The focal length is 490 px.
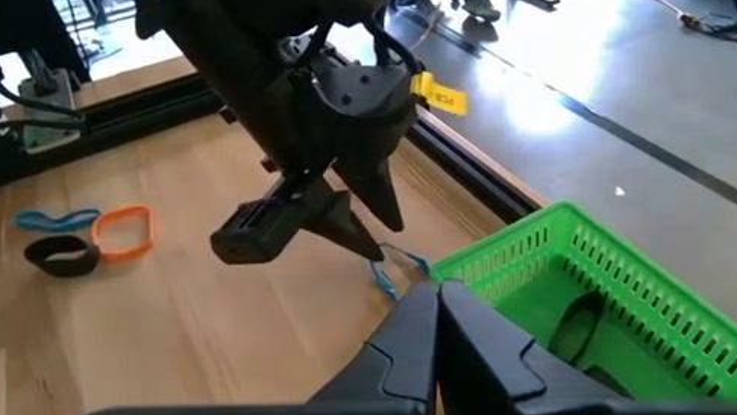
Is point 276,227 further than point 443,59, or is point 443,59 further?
point 443,59

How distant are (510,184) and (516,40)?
7.857ft

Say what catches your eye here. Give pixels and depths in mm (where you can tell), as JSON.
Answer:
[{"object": "basket", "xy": [611, 305], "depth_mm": 308}, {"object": "band", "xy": [387, 273]}]

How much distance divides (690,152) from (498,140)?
0.689 metres

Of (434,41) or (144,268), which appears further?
(434,41)

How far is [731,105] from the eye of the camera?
1.909 m

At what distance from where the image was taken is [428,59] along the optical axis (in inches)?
97.01

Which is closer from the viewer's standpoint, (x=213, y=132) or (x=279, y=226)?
(x=279, y=226)

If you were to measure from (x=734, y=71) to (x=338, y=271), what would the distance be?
8.140 feet

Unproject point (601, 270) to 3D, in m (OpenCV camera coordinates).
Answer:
(0.150, 0.040, 0.307)

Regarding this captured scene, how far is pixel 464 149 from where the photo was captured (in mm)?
438

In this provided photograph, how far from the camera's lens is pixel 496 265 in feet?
1.027

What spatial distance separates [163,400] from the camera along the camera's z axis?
308 millimetres

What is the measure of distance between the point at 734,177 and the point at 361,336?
179.4 centimetres

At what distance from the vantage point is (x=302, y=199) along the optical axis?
0.290 m

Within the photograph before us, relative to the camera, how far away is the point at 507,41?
8.348ft

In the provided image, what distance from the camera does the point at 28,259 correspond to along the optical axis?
0.416 meters

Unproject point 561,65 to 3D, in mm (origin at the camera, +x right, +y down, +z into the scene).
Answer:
(917, -671, 2290)
